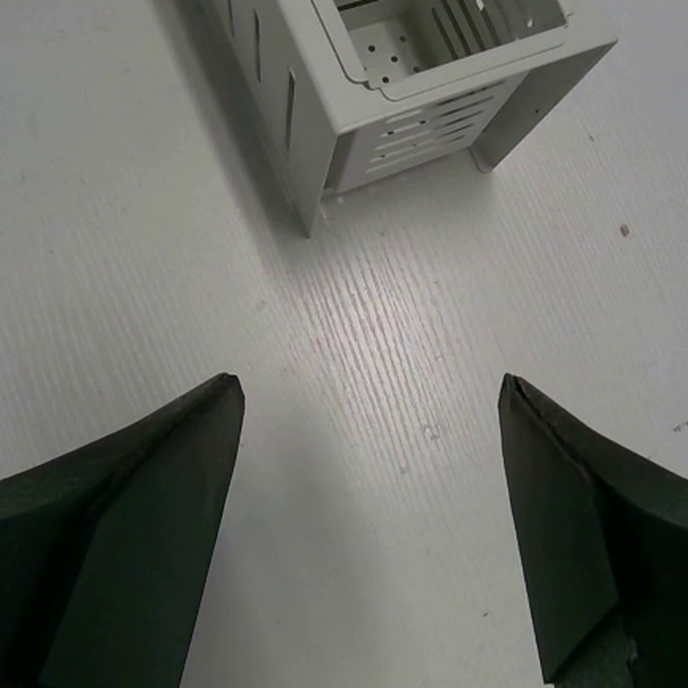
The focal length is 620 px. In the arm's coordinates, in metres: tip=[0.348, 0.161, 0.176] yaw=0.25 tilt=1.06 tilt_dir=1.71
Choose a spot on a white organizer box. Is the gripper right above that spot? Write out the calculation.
White organizer box: at (393, 50)
Where the gripper would land: (316, 406)
Error right in the picture ≈ 0.030 m
Error up in the picture ≈ 0.174 m
Picture right, in the arm's axes = (cos(yaw), sin(yaw)) = (cos(0.25), sin(0.25)) = (0.969, 0.247)
Picture up, in the arm's axes = (-sin(yaw), cos(yaw)) = (-0.247, 0.969)
Move = error right × picture right + error up × picture up = 0.030 × (0.969, 0.247) + 0.174 × (-0.247, 0.969) = (-0.014, 0.176) m
Goal = tip + move = (0.348, 0.161) + (-0.014, 0.176) = (0.334, 0.337) m
Distance to move = √((-0.014)² + 0.176²) = 0.177 m
Lined up (within 0.02 m)? 0.177 ≥ 0.02, so no
